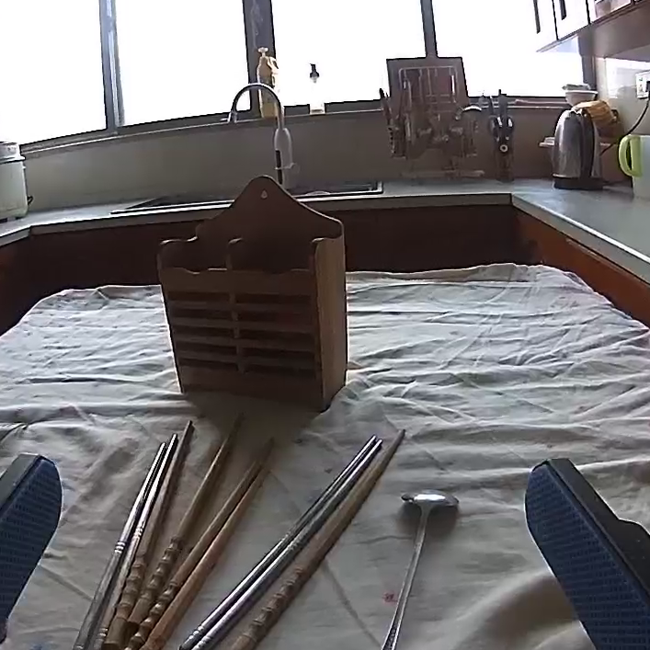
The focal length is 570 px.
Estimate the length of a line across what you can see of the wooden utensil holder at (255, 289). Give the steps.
Actual size ≈ 18.8 cm
Opposite edges: (250, 183), (254, 395)
Size in the image = sqrt((254 - 250)^2 + (395 - 183)^2) = 212 px
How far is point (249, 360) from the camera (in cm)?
47.5
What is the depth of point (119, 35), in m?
2.213
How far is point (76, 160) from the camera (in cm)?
220.5
